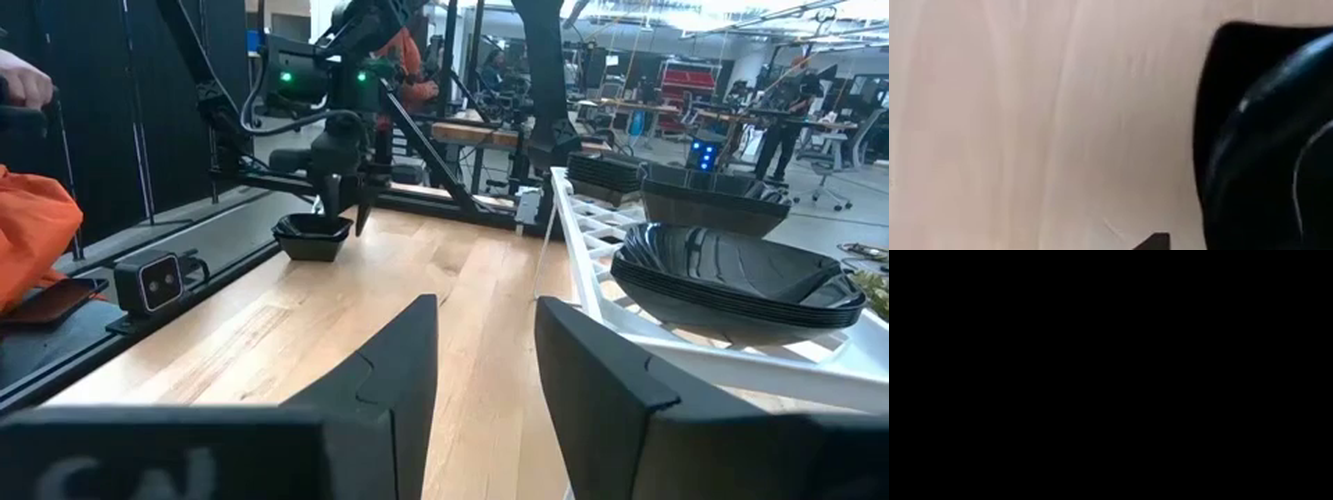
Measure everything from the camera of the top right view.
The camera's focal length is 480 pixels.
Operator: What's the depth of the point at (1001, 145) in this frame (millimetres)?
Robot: about 140 mm
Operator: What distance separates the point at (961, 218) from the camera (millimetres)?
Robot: about 144 mm
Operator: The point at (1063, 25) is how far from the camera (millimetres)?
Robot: about 133 mm
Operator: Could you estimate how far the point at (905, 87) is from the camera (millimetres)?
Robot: about 141 mm
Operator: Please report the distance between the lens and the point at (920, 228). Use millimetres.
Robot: about 147 mm
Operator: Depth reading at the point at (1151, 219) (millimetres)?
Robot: about 136 mm
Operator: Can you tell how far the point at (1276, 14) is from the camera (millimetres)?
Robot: about 124 mm
